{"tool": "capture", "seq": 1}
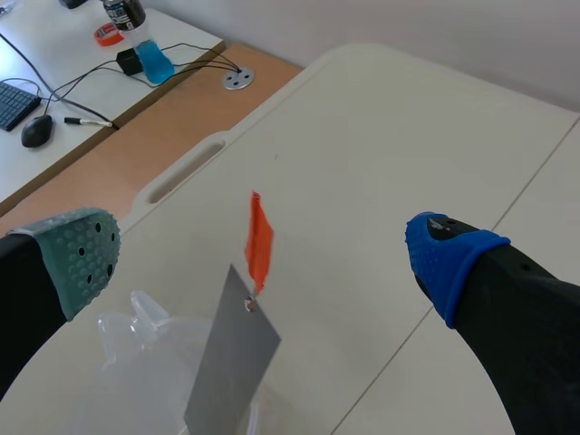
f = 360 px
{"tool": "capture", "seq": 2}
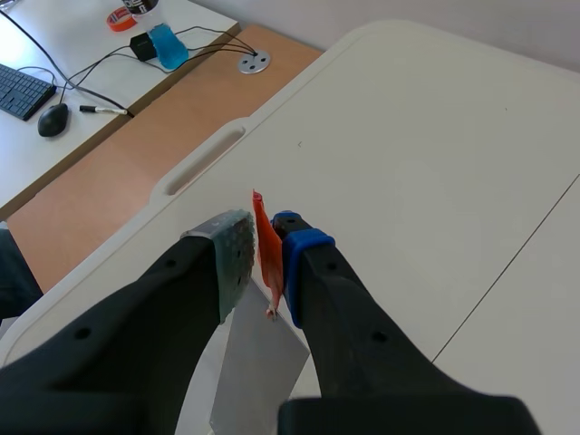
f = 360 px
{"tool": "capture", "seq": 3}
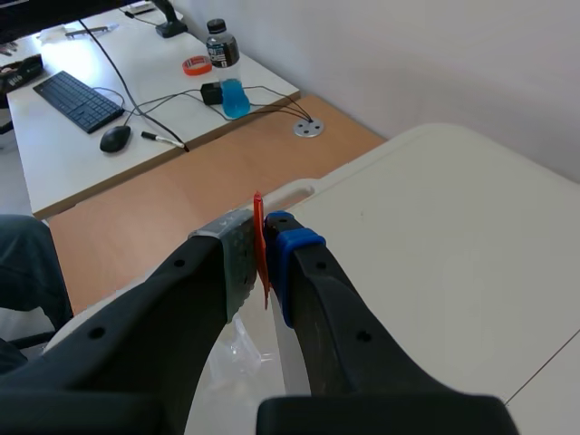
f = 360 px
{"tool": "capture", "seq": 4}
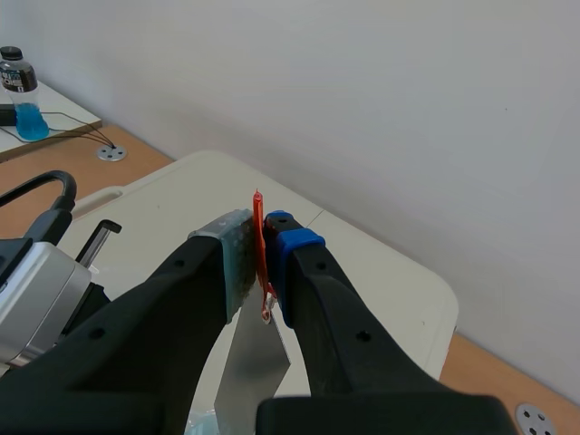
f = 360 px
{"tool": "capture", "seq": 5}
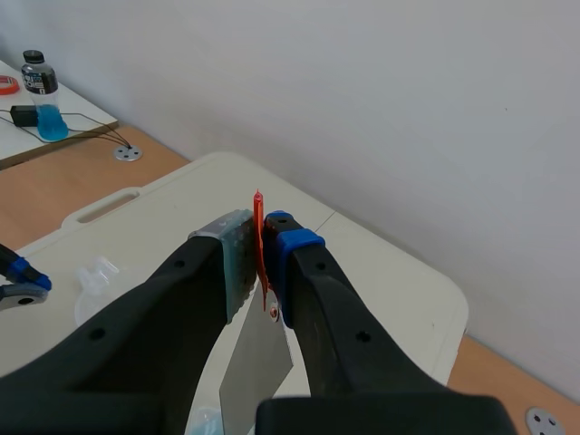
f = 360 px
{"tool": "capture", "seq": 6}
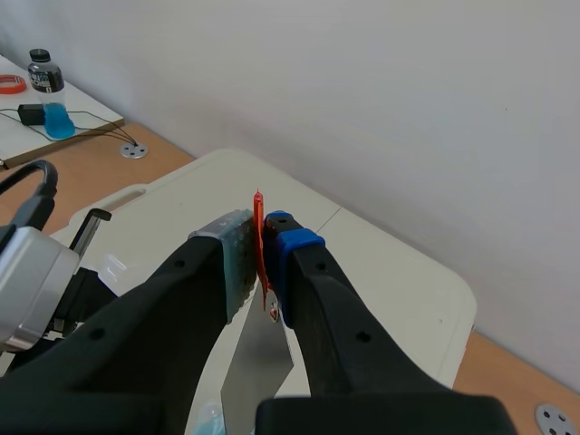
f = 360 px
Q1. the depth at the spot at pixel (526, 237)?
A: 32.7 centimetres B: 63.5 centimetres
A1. B

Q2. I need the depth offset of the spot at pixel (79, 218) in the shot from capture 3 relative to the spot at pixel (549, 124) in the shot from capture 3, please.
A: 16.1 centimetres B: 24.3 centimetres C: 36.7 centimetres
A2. B

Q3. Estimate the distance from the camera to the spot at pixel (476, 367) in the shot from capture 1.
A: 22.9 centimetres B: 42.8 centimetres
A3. A

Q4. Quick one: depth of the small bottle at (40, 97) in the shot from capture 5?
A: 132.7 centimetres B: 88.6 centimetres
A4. B

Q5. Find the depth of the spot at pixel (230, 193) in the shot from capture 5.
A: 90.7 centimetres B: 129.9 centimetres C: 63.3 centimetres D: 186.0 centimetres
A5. C

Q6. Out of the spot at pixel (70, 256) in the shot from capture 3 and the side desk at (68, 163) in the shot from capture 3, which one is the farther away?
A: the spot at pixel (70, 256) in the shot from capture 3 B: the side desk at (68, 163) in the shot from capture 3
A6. B

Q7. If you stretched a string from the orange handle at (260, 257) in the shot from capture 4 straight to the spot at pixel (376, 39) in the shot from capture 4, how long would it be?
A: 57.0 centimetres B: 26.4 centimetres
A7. A

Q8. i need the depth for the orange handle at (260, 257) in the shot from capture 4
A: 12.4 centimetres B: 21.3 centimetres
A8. A

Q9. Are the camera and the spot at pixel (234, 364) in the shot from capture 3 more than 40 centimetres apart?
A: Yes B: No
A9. B

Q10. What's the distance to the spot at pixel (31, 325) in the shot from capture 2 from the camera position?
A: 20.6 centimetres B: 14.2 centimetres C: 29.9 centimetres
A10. C

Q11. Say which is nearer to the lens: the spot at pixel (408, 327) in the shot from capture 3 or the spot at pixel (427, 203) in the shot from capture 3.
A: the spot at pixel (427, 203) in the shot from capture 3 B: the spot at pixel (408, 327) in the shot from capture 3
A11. B

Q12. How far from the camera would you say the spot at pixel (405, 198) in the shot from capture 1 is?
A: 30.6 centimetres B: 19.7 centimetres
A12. A

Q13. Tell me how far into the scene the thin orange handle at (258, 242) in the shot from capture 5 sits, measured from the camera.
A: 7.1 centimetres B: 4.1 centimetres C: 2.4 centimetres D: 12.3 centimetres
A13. D

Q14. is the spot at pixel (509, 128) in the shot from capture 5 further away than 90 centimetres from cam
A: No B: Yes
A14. A

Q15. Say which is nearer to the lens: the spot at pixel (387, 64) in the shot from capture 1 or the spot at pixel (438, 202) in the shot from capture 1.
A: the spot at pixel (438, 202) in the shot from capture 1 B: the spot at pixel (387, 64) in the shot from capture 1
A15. A

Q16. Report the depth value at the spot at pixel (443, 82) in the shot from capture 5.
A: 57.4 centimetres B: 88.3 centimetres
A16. A

